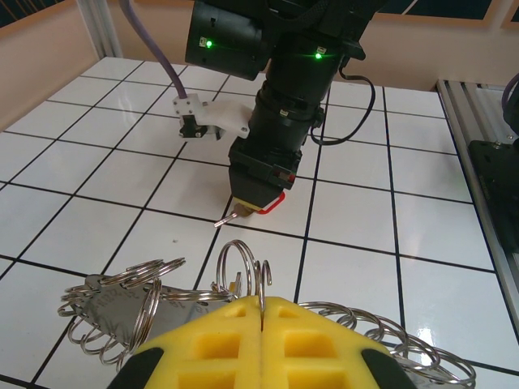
distance from camera to the tile at 439,230 (cm) ... 37.1
width (the tile at 439,230) (cm) ... 9.5
